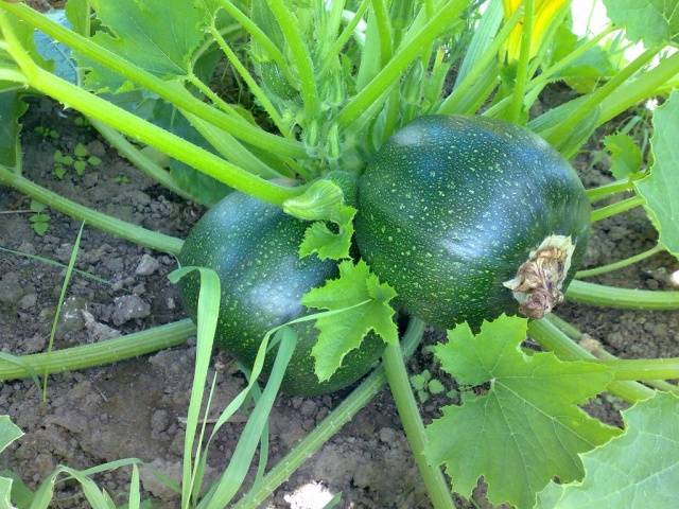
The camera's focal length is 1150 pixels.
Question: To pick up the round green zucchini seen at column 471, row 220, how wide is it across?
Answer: ~154 mm

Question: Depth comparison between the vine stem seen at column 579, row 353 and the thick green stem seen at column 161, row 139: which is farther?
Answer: the vine stem

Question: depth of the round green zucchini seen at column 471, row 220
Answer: ~748 mm

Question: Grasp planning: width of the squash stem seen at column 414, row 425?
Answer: ~13 mm

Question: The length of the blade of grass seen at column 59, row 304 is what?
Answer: ~126 mm

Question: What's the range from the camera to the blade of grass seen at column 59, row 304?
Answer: ~811 mm

